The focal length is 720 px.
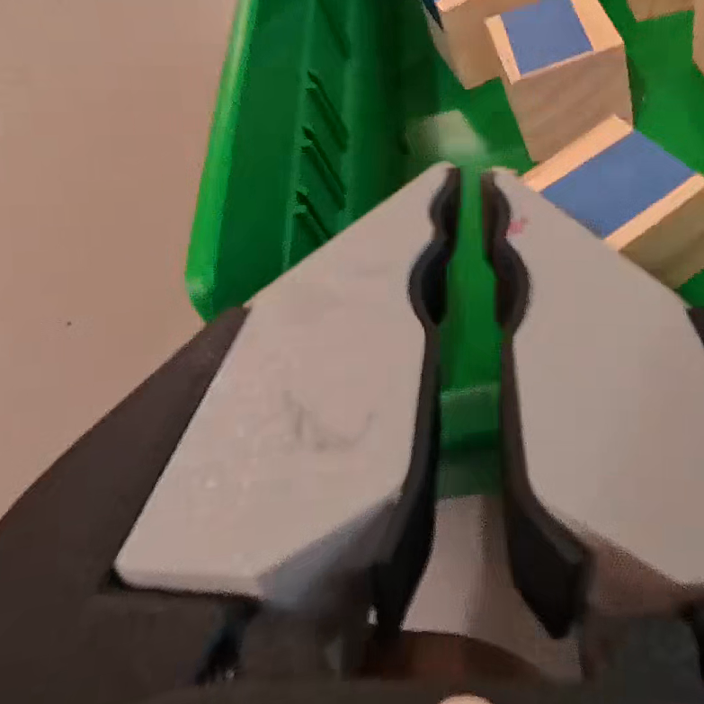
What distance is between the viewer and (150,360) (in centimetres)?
26.9

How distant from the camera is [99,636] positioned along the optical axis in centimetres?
6.9

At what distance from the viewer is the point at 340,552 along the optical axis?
72 millimetres

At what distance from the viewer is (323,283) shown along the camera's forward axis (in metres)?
0.101

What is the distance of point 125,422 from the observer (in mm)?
86

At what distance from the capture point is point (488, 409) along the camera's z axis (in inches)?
5.64

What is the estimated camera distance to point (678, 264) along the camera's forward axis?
0.186 metres

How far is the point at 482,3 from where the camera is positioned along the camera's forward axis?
24.1cm
